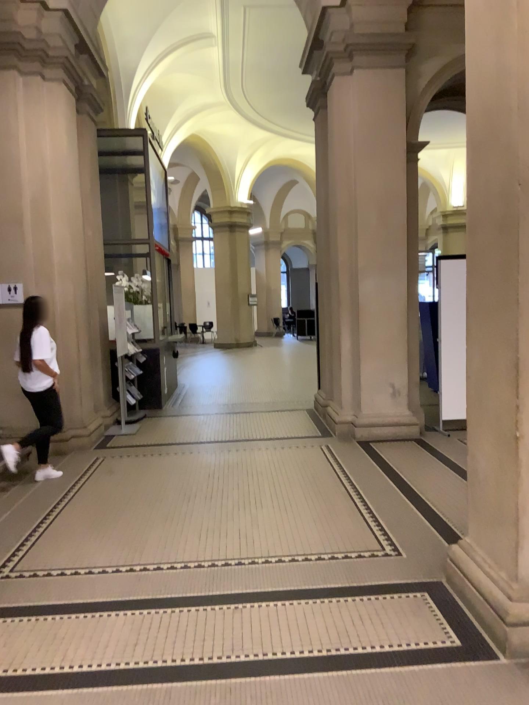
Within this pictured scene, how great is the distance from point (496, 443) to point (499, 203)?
109 cm

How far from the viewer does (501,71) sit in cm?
244

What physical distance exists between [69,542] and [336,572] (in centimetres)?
177

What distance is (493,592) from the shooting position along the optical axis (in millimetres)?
2645

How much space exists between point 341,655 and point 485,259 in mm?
1881

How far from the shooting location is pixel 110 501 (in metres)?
4.58

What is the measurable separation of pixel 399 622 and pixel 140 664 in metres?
1.21

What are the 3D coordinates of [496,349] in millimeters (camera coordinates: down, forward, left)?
(-3, 2693, -1058)

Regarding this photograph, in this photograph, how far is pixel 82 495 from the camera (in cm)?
472

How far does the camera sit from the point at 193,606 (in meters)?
3.01

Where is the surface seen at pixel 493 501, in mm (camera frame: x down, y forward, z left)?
(703, 2730, -1060)

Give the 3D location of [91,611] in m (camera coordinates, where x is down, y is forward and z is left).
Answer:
(1.33, 2.98, 0.89)

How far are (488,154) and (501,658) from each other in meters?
2.17

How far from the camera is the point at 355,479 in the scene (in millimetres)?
4895

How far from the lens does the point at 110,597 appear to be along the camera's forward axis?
3123mm

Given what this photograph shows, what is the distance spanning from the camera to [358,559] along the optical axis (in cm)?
348

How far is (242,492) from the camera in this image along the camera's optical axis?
4684 mm
